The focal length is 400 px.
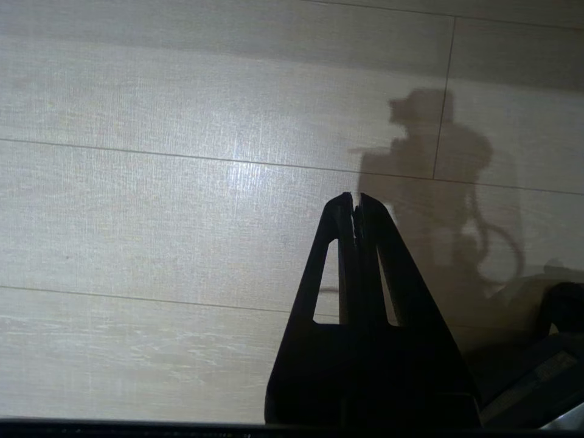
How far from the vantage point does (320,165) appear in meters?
0.50

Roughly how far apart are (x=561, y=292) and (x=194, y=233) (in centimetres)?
48.1

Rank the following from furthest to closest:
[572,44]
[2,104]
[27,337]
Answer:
[27,337], [2,104], [572,44]

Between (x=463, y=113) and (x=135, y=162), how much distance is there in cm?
41.5

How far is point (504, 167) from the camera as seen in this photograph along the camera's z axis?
0.49 m

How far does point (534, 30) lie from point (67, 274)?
2.200ft

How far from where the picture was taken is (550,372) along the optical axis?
315 mm

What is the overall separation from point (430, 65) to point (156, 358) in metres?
0.53

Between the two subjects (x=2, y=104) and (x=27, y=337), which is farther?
(x=27, y=337)

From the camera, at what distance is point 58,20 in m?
0.49

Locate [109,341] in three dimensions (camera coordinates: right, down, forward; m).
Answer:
(-0.253, 0.171, 0.568)

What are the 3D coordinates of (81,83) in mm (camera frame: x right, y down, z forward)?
(-256, -166, 502)

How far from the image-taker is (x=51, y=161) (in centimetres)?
52.4

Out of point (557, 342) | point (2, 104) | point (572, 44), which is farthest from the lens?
point (2, 104)

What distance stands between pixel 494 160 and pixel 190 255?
0.41 meters

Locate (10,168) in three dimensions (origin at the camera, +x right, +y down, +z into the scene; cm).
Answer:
(-35.9, -6.4, 53.0)

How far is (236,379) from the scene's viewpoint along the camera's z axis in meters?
0.57

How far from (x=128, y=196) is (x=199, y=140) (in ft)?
0.39

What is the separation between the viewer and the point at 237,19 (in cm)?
47.5

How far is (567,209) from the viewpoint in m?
0.49

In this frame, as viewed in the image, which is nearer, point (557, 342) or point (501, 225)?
point (557, 342)

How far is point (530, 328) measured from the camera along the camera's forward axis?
524 millimetres

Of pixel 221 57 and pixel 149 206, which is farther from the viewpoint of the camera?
pixel 149 206
